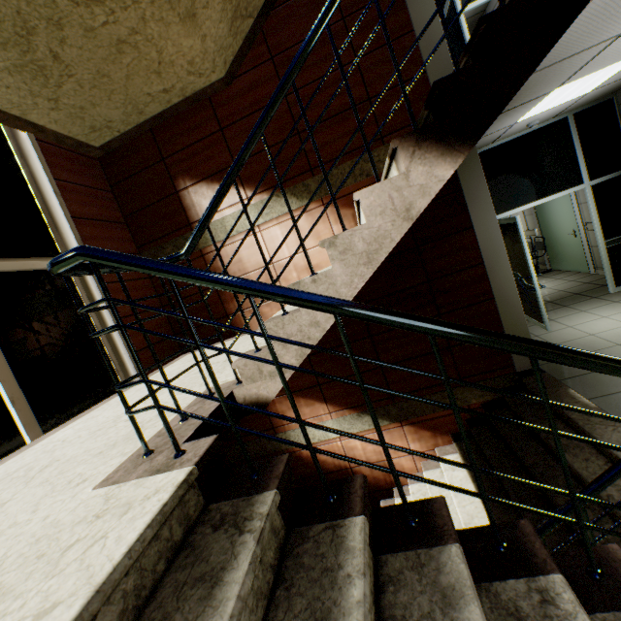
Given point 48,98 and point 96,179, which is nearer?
point 48,98

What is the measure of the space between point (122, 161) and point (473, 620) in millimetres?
5973

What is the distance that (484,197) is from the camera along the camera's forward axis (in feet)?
13.1

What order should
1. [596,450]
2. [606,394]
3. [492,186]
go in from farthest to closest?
[492,186]
[606,394]
[596,450]

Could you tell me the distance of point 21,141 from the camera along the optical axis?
3760mm

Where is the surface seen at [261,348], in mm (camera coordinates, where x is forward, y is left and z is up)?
(2104, 332, -260)

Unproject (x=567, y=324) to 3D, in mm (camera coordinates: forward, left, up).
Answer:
(5145, -4252, -233)

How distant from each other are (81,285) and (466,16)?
10377mm

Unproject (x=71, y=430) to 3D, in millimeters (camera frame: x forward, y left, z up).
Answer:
(2676, 2061, -1033)

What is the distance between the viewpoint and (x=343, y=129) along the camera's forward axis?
4141 mm

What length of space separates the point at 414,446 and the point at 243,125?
17.6 ft

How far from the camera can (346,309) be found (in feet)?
3.64

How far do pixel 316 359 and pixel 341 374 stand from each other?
0.43 metres

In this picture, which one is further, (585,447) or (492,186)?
(492,186)

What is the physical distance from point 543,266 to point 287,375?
9.97 meters

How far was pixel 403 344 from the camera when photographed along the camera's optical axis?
454 centimetres

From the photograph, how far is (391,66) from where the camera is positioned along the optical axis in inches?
154

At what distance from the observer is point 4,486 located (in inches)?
72.9

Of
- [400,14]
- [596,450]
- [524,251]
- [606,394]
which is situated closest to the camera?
[596,450]

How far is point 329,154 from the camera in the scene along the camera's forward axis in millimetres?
4227

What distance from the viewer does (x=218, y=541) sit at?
1037mm

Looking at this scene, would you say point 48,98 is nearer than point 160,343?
Yes

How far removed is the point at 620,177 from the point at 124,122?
7973mm
